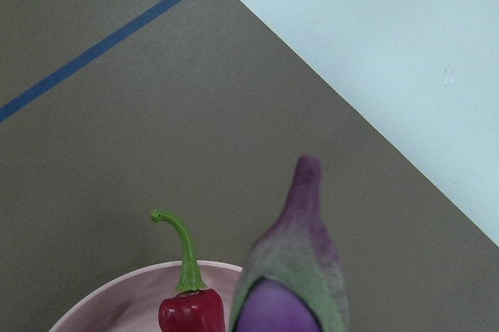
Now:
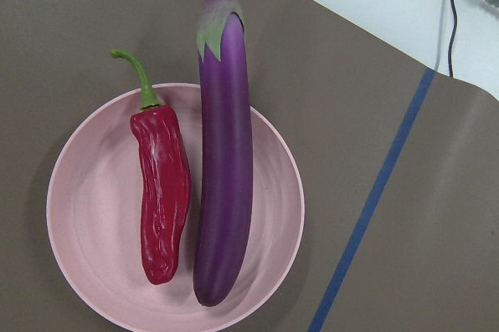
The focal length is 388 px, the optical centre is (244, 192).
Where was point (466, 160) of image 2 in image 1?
out of view
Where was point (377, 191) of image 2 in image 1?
out of view
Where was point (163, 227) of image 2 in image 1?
out of view
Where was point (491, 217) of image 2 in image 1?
out of view
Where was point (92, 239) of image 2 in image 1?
out of view
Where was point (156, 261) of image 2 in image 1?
out of view
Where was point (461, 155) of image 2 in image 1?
out of view
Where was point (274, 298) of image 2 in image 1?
out of view
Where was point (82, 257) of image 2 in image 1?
out of view
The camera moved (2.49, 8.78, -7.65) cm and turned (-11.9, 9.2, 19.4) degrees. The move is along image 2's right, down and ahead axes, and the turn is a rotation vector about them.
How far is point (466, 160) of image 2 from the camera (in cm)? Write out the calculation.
Same point in image 1: out of view, so can't triangulate
Depth ~ 36.6 cm
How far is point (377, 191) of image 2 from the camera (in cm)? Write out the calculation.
Same point in image 1: out of view, so can't triangulate
Depth ~ 35.3 cm
